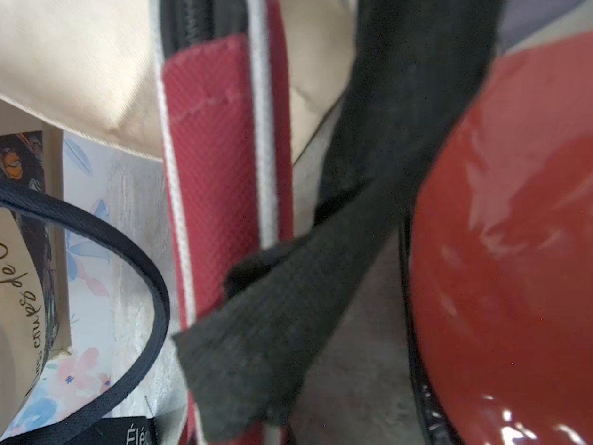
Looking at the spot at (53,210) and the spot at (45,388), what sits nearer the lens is the spot at (53,210).
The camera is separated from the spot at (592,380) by 112 millimetres.
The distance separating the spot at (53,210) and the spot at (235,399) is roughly 157 millimetres.
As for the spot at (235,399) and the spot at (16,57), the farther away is the spot at (16,57).
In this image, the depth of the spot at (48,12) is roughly 139 millimetres.
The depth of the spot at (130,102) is 172 millimetres.
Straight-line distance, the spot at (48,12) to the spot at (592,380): 254 millimetres.
